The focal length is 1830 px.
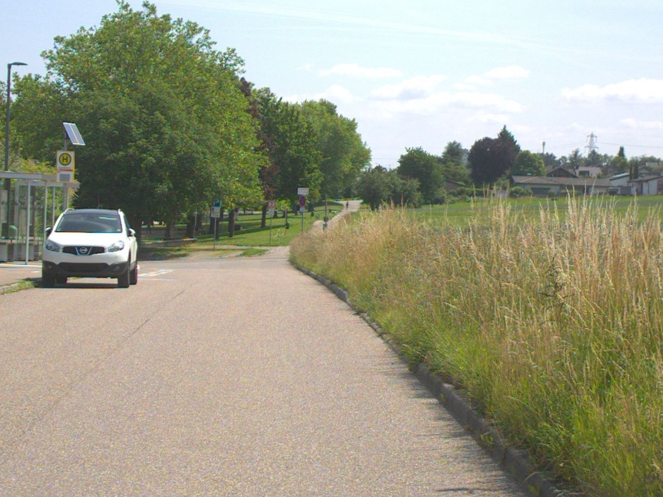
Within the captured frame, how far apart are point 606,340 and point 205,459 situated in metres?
2.60

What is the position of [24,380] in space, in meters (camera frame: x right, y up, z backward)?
(-2.67, -1.14, -15.84)

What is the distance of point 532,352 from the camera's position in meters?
11.5

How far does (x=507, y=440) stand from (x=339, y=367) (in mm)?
6651

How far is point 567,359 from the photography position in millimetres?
10450

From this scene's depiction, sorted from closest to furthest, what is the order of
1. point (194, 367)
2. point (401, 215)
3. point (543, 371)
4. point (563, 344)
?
point (543, 371), point (563, 344), point (194, 367), point (401, 215)

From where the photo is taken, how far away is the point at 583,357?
381 inches

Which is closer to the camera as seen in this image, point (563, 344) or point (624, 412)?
point (624, 412)

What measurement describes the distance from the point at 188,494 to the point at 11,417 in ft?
12.0

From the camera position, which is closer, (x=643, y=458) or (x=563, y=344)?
(x=643, y=458)

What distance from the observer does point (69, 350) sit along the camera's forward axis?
1937 cm

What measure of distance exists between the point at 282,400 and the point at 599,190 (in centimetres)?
321

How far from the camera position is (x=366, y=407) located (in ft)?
46.4

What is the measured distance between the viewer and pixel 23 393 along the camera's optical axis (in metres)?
14.8

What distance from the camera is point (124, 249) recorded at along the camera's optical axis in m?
36.9

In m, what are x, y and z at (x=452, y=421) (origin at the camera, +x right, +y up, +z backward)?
(0.88, -1.25, -13.30)

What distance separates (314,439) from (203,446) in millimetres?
852

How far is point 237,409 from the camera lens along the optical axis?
1385 cm

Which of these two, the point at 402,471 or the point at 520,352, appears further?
the point at 520,352

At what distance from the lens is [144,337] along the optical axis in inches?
839

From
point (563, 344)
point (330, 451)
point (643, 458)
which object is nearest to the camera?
point (643, 458)

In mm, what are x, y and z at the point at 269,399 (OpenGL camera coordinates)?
(-494, -1207, -14640)

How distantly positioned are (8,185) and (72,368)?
34.5 m
